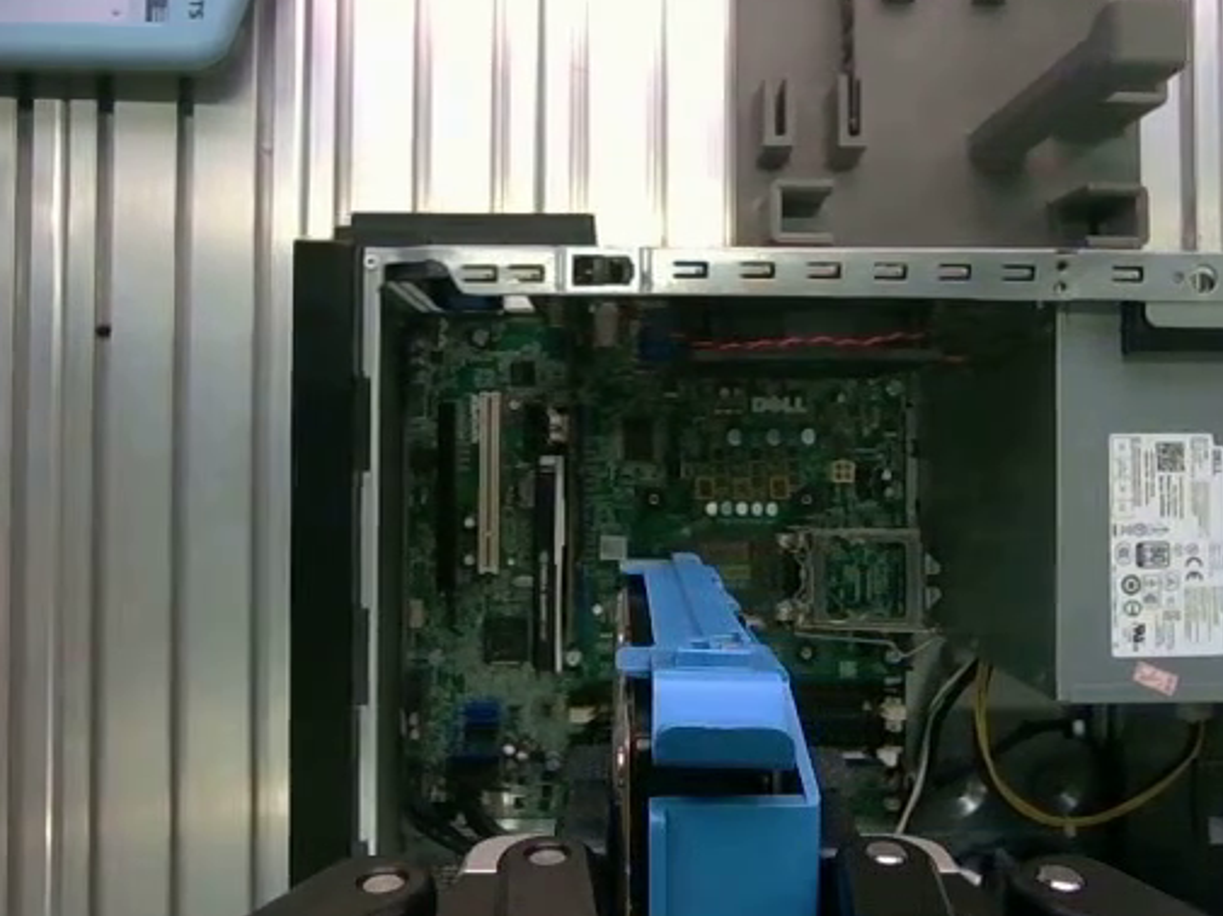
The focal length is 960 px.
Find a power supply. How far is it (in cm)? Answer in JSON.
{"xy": [1166, 534], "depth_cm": 33.3}
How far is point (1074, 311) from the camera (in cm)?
33.2
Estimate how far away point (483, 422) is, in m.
0.452
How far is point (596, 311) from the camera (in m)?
0.444
